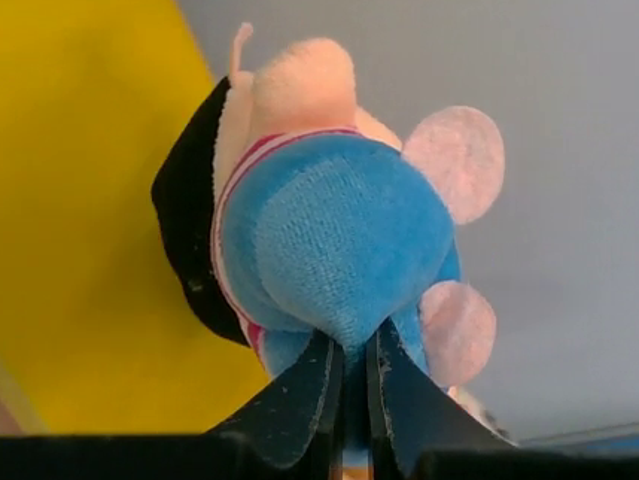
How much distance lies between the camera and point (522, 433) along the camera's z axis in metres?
0.53

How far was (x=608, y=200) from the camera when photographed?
1.284 feet

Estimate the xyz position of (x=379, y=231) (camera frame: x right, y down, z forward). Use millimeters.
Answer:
(13, -2, 124)

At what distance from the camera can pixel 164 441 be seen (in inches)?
1.39

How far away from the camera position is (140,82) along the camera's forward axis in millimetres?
287

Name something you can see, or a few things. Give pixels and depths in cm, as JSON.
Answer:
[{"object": "held doll", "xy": [329, 236], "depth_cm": 12.2}]

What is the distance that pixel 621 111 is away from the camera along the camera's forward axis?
0.36m

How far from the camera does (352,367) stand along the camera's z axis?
108 millimetres

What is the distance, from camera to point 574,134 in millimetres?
373

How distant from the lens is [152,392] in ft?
0.79

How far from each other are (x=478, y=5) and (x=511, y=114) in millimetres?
73

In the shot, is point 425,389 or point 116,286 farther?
point 116,286

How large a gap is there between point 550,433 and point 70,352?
0.45 m

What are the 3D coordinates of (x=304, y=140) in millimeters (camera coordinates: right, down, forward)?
(-3, -24, 141)

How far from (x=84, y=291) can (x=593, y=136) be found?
0.32 m

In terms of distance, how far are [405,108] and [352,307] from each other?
0.30 meters

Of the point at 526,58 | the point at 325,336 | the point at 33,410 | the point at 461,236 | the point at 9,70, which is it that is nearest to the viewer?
the point at 325,336

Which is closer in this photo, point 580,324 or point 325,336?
point 325,336
